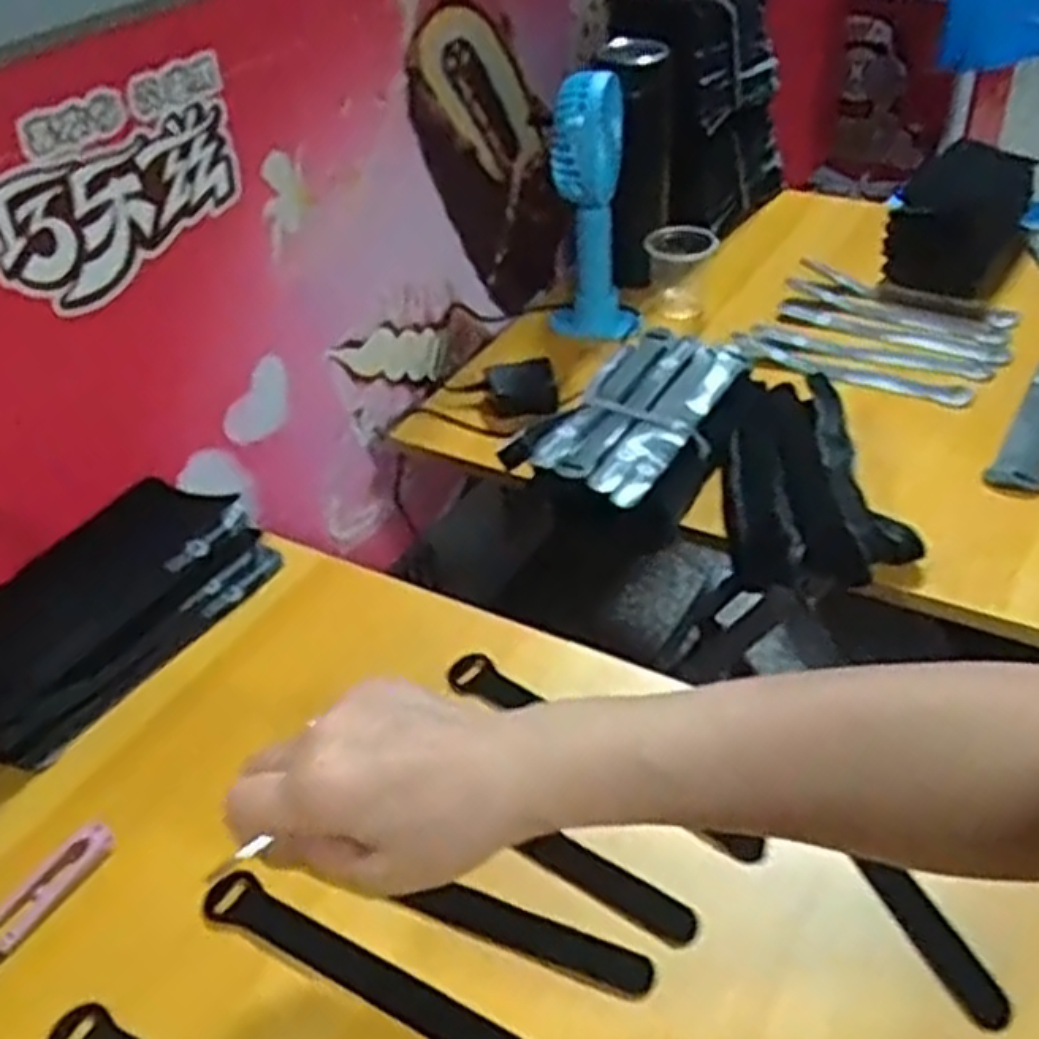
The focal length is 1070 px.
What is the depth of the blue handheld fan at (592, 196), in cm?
90.0
